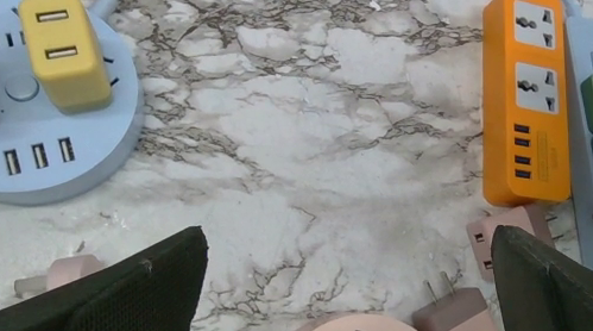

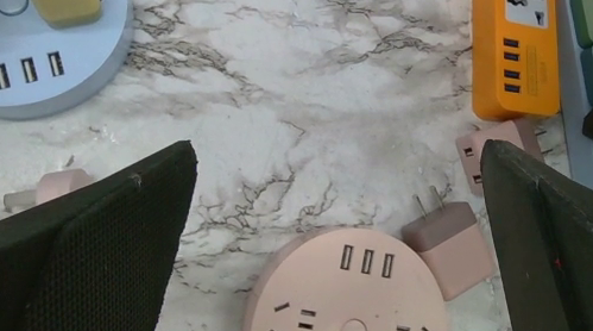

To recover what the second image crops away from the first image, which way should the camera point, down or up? Up
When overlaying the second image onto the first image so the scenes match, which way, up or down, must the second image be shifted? Down
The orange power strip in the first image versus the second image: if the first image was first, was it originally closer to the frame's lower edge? Yes
